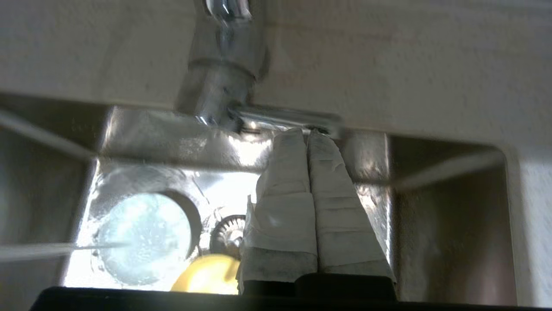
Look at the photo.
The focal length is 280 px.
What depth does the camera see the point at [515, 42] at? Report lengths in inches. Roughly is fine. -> 10 inches
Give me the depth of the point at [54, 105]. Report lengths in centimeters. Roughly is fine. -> 26 centimeters
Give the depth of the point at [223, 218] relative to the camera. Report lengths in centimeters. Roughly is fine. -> 43 centimeters
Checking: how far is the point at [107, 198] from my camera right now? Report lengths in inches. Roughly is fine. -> 17 inches
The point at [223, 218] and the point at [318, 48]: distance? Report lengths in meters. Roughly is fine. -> 0.29 meters
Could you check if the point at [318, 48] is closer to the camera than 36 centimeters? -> yes
